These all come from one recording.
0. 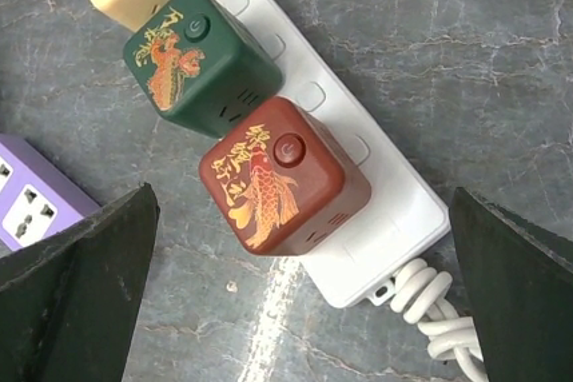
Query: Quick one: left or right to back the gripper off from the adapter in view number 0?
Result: right
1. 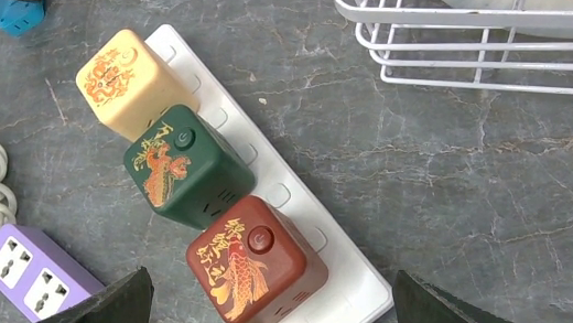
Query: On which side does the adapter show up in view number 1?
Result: left
